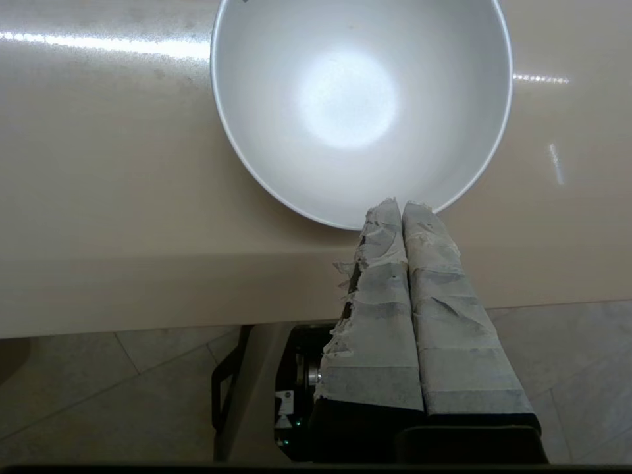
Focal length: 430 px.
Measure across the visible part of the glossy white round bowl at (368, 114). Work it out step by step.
Physical size ≈ 10.8 cm
Endpoints: (219, 114), (507, 114)
Apparent size = 507 - 219 = 288 px
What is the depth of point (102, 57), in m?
0.190
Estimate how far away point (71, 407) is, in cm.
106.9
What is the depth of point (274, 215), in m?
0.224
